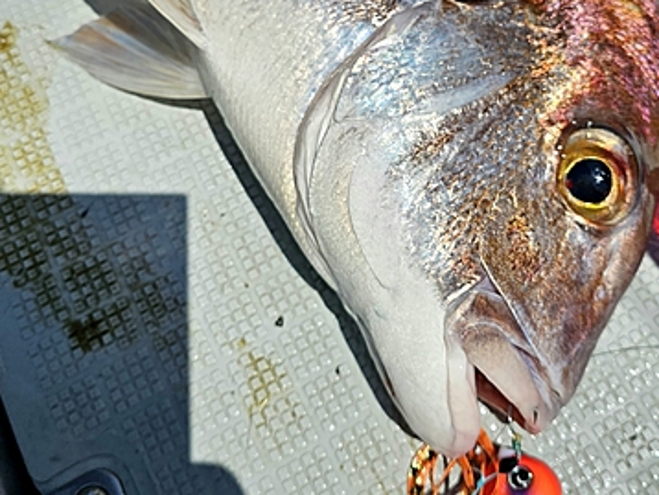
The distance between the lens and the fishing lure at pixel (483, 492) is 43.5 centimetres.
